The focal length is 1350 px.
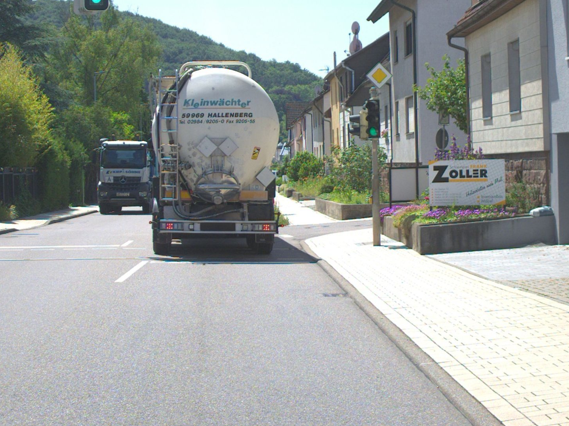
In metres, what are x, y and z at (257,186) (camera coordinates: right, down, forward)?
(-0.52, -0.52, 26.30)

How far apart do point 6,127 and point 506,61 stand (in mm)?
26251

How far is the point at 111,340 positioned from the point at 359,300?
5208 millimetres

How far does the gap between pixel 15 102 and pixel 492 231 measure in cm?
3161

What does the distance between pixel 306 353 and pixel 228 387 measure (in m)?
2.12

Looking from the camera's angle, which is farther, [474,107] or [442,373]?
[474,107]

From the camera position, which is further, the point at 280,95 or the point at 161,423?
the point at 280,95

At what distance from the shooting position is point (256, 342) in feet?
41.8

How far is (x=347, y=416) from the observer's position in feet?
28.8

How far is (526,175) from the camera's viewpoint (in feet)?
96.5

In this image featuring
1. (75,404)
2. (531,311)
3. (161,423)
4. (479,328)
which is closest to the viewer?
(161,423)

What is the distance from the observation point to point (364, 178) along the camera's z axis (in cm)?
4834

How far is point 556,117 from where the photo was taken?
86.3 ft

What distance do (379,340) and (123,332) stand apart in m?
2.61

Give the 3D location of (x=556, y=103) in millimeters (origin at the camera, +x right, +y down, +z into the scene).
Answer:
(5280, -2115, 26297)

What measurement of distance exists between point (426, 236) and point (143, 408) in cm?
1832

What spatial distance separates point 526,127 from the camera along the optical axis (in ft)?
95.6

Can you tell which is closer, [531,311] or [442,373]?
[442,373]

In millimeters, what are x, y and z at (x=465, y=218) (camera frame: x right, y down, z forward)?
(3537, 111, 26422)

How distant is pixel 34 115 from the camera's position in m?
54.2

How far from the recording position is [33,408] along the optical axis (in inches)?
354

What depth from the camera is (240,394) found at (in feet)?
31.2

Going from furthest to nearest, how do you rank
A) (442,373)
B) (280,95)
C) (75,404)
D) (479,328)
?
(280,95), (479,328), (442,373), (75,404)
